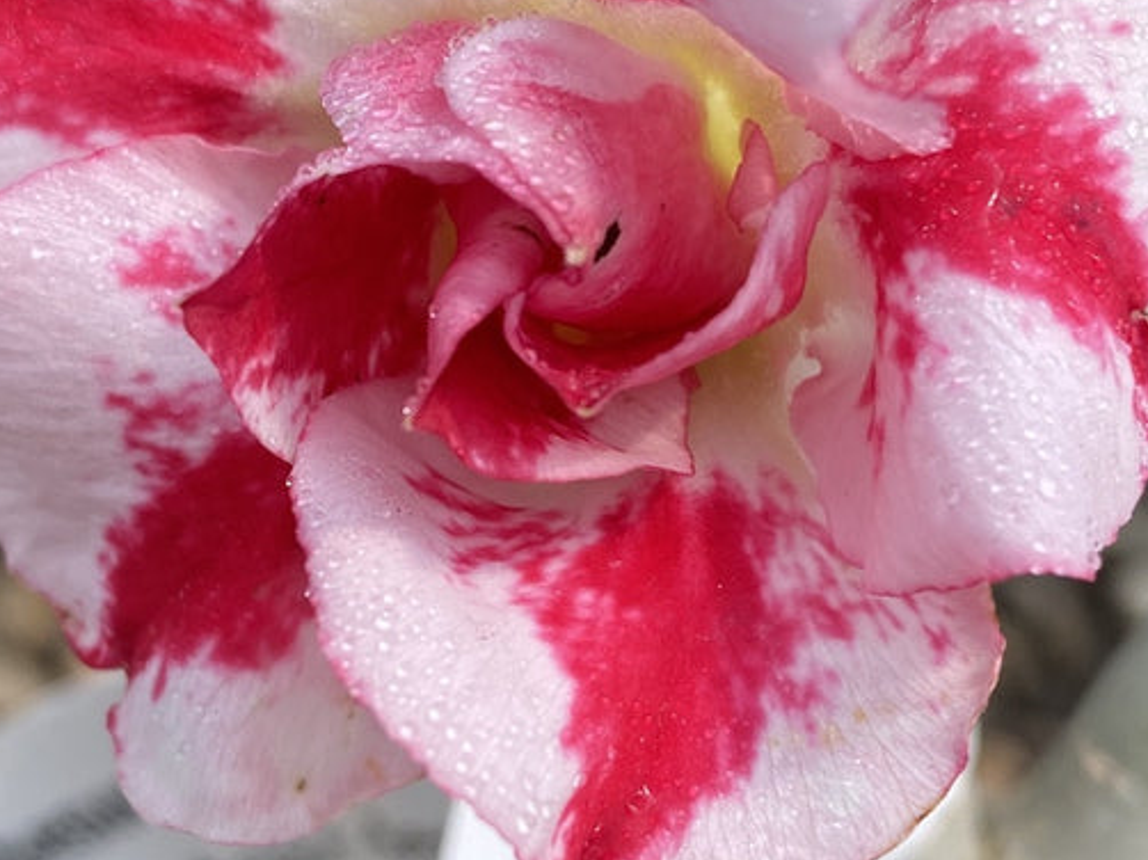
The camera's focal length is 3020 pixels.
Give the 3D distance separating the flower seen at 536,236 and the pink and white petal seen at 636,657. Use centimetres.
2.1
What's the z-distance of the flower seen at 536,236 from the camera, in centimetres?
14.7
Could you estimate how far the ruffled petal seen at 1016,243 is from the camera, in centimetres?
13.8
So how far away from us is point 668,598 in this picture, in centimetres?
14.7
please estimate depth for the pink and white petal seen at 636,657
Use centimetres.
14.5
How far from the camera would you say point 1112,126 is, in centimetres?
13.7
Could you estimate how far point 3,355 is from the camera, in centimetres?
14.9
